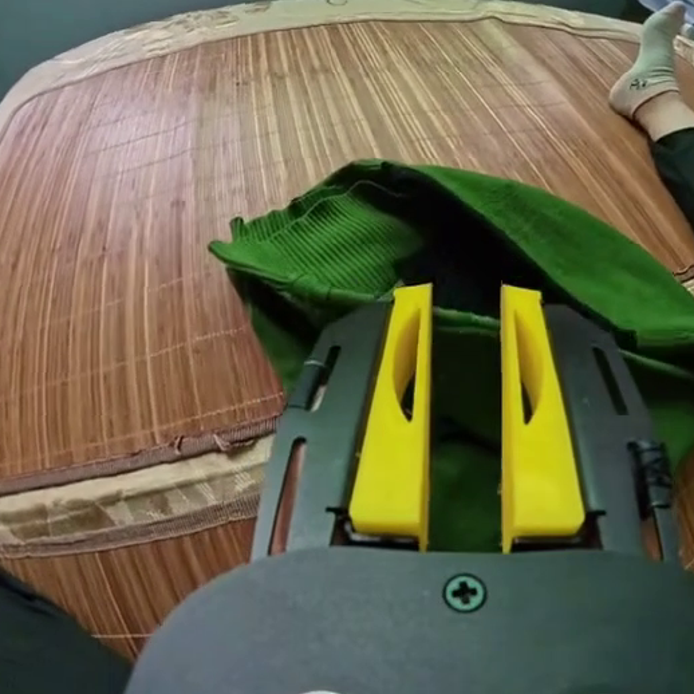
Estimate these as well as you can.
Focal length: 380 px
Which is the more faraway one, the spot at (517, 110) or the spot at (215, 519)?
the spot at (517, 110)
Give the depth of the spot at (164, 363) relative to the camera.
31.1cm
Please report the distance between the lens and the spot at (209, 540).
25.9cm
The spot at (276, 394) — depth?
29.3cm
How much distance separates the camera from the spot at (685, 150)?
32.8cm
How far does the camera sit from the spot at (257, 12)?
56.2cm
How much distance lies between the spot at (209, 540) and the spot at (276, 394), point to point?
12.1cm
